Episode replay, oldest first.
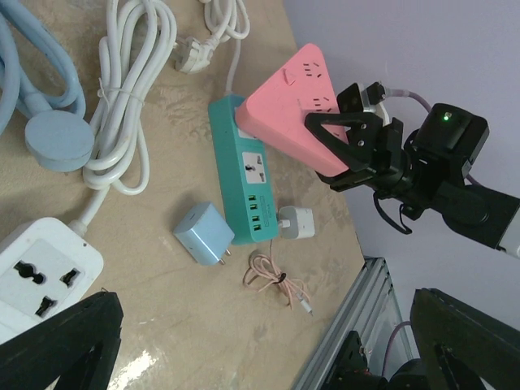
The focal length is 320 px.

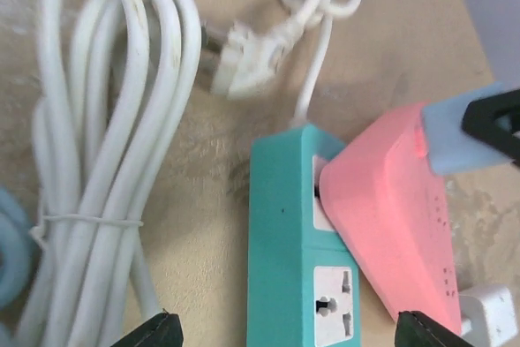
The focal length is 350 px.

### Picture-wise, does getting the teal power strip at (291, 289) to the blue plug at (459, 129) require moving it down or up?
up

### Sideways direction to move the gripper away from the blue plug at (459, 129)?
left

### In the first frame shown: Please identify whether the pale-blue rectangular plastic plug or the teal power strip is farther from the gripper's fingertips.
teal power strip

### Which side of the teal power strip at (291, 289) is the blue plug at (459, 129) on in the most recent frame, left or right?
right

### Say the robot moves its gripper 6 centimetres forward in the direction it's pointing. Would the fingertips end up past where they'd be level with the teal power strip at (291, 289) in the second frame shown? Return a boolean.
true

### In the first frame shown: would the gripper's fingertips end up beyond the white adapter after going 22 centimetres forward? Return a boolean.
false

